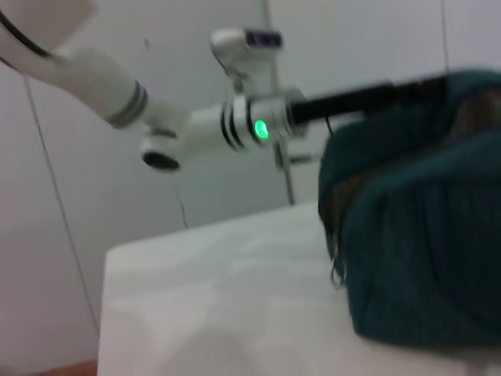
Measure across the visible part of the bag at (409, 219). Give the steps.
Real size ~ 21.2 cm
Edge pixels: (409, 104), (409, 345)
Apparent size = 345 - 104 = 241 px
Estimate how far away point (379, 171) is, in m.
0.392
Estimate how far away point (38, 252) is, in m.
1.583
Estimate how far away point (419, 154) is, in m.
0.383
